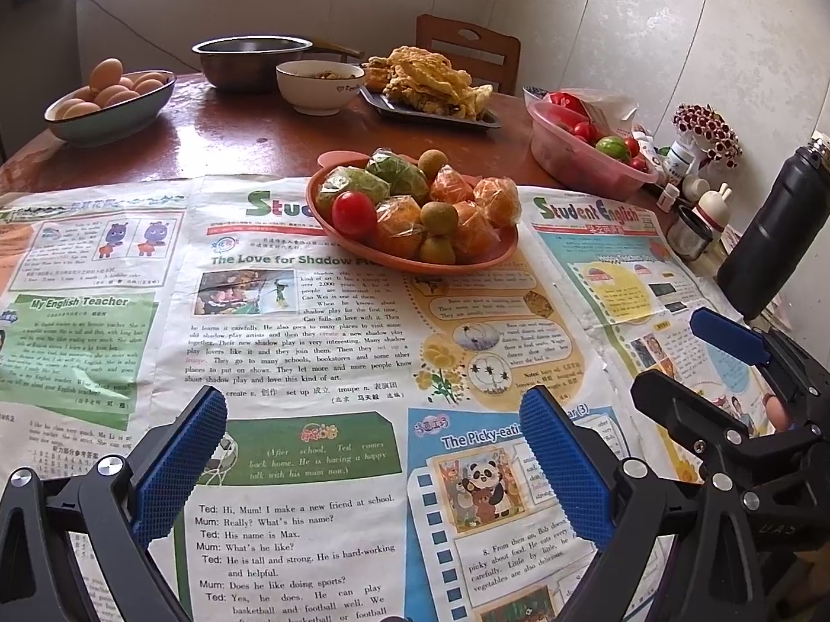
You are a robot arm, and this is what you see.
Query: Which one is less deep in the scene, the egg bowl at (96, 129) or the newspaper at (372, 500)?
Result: newspaper
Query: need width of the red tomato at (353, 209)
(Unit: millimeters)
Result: 27
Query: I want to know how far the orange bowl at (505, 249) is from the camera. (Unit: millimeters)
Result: 245
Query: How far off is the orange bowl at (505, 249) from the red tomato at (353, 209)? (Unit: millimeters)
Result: 112
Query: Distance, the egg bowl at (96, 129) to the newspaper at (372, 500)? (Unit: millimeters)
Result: 436
